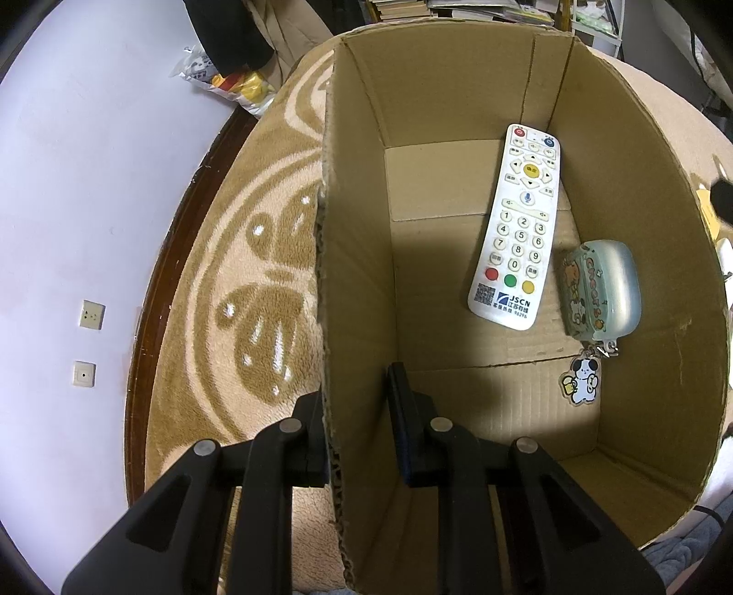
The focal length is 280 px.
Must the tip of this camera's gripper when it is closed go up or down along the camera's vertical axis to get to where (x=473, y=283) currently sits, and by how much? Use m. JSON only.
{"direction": "up", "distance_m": 0.043}

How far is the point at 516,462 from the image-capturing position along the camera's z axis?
0.191ft

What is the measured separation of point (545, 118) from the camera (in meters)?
0.142

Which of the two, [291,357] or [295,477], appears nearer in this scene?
[295,477]

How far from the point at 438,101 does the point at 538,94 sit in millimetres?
73

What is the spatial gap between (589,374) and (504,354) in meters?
0.064

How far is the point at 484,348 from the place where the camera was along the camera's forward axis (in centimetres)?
15.3

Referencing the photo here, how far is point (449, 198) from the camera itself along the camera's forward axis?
17.8 centimetres

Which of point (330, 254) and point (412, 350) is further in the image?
point (412, 350)

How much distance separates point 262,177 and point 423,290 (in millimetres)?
201

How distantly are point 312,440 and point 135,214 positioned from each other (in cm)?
100.4

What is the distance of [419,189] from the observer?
185 millimetres

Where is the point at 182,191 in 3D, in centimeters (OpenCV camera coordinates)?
(-66.6, -39.5, 83.0)

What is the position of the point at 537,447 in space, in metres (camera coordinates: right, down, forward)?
(0.050, 0.043, 0.061)

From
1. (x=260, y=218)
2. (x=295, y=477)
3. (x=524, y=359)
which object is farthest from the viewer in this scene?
(x=260, y=218)

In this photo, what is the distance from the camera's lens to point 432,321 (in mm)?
165

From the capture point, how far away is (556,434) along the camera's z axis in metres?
0.128

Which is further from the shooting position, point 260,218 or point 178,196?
point 178,196

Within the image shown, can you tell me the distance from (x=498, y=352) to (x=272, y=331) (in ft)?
0.520

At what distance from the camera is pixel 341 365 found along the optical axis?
77mm

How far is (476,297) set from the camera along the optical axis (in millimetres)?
146

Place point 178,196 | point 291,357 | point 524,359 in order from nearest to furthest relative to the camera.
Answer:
point 524,359
point 291,357
point 178,196

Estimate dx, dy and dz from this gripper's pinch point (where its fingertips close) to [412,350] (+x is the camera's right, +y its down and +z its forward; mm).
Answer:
(30, -4, 34)

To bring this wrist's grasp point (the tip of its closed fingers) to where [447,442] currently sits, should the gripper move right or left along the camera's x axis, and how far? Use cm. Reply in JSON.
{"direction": "right", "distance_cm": 2.4}

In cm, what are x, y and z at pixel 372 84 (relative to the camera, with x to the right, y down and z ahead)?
(0.6, -13.0, 13.5)

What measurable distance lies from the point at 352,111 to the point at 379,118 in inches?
2.68

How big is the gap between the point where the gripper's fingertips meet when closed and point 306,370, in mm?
72
